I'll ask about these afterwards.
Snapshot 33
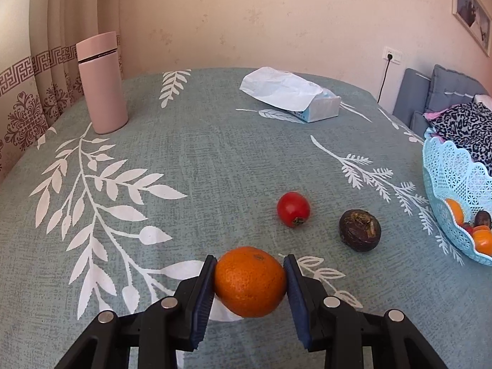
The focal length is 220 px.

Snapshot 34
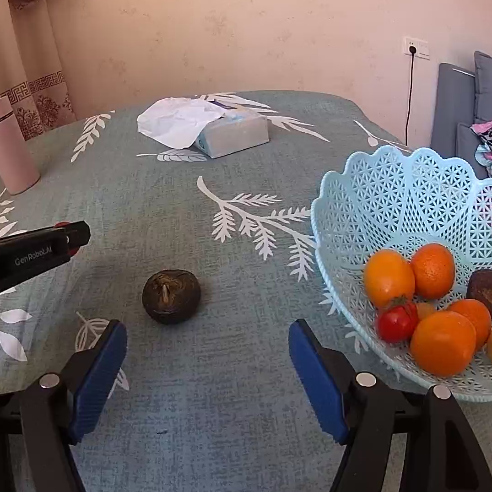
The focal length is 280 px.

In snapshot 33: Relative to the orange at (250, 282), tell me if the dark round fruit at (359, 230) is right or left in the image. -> right
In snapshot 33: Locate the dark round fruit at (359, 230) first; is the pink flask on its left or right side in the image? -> left
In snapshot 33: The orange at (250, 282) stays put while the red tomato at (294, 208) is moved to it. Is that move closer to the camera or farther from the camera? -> closer
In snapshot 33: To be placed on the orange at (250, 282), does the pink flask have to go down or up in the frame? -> down
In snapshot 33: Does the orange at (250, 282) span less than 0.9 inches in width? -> No
